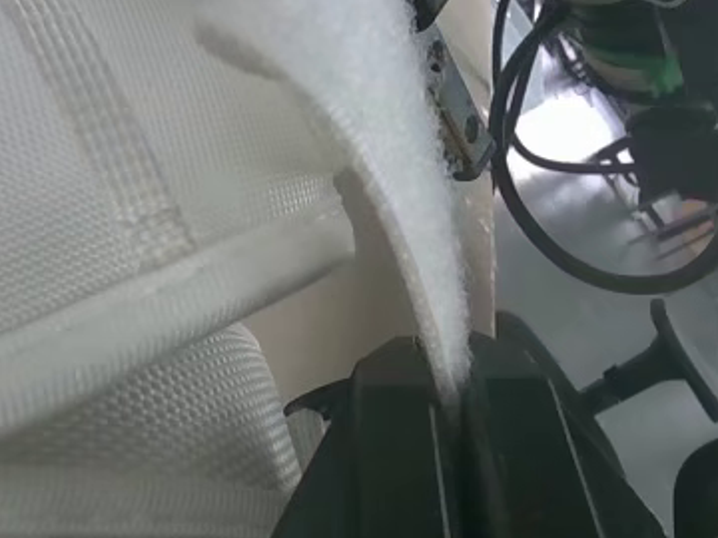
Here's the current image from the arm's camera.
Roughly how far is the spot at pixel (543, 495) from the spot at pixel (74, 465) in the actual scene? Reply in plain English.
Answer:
About 5 cm apart.
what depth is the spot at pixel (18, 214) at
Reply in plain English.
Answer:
Around 8 cm.
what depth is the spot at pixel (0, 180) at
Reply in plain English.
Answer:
Somewhere near 8 cm.
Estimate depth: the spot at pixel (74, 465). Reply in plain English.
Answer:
Somewhere near 8 cm.
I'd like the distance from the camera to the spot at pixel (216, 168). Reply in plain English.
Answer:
That's 9 cm.
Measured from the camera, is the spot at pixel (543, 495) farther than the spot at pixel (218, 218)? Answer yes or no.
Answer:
no
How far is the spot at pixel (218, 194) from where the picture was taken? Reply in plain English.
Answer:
About 9 cm from the camera.
